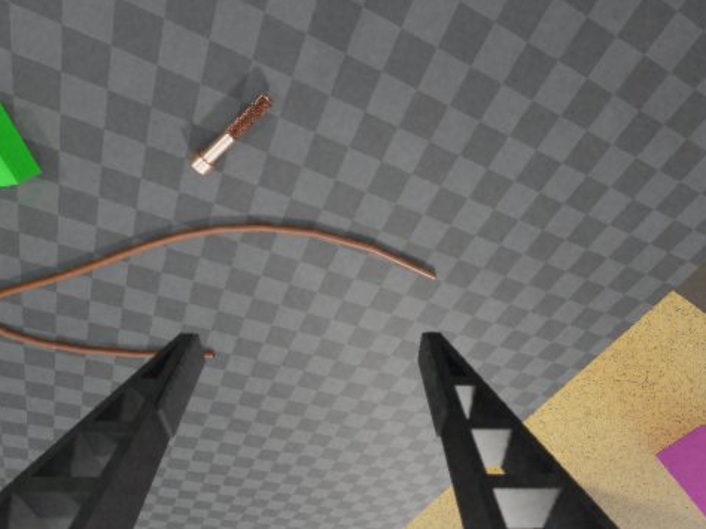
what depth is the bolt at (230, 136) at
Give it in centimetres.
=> About 18.4 centimetres from the camera.
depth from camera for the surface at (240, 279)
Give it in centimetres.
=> Its depth is about 24.8 centimetres.
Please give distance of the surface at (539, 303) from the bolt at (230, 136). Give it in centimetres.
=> It comes to 26.2 centimetres.
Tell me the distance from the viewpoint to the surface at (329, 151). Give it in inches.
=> Close to 8.0 inches.
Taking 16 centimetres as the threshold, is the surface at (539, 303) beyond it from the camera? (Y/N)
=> Y
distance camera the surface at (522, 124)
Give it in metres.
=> About 0.206 metres.
